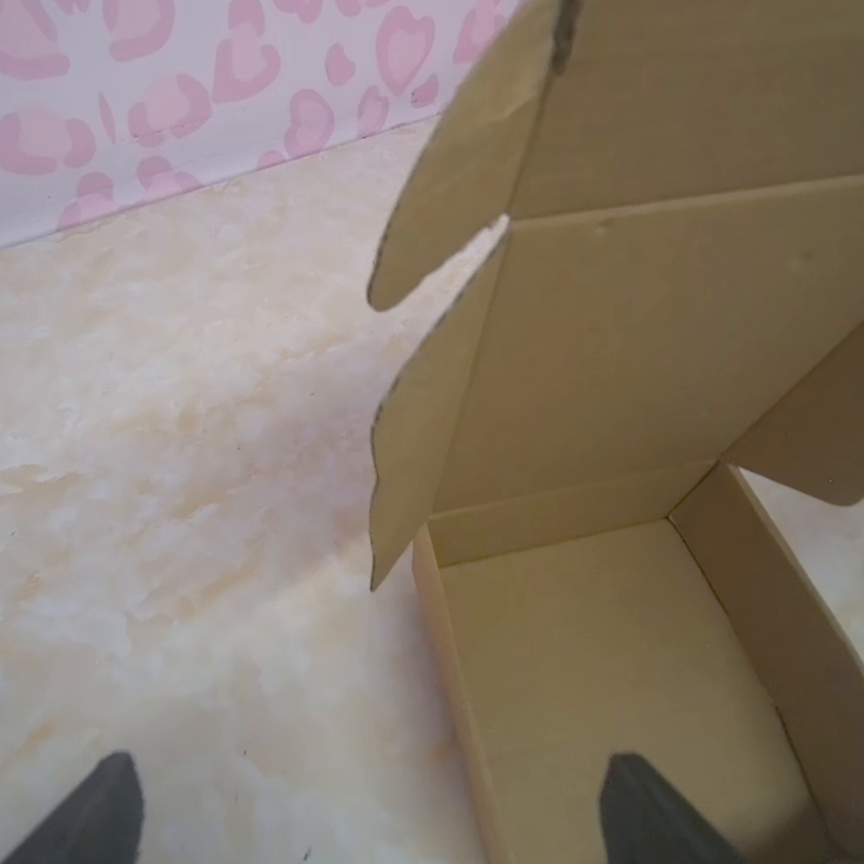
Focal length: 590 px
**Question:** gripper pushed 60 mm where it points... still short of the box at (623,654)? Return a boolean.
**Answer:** True

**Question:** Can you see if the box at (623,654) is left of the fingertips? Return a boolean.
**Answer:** False

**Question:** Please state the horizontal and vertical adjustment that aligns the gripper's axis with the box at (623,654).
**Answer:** 123 mm right; 124 mm down

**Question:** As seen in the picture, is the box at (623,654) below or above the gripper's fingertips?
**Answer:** Above

